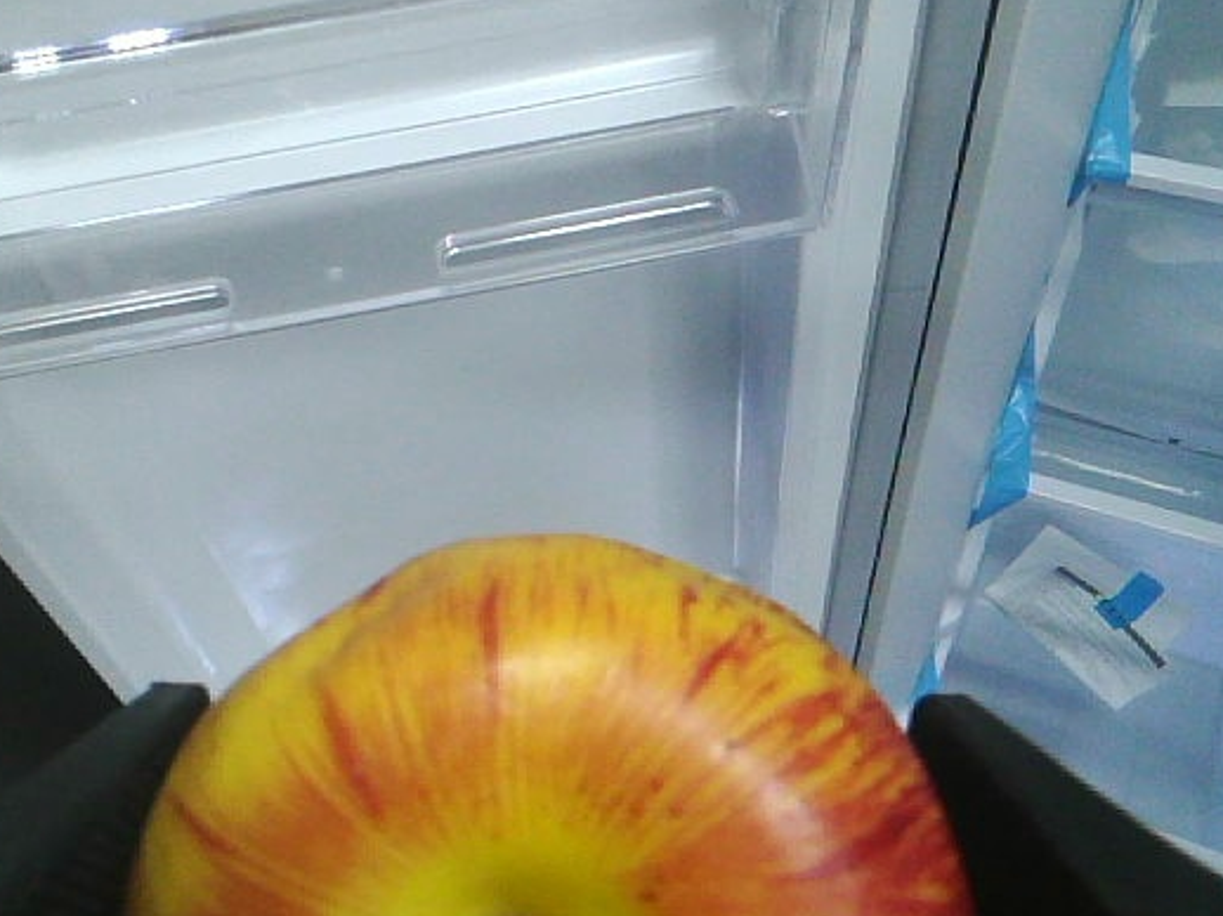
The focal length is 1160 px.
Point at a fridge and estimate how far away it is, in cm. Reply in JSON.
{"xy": [282, 272], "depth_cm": 31.6}
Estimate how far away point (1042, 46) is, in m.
0.437
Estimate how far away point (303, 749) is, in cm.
8.9
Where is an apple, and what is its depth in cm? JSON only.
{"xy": [556, 815], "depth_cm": 8.6}
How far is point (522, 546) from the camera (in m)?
0.103
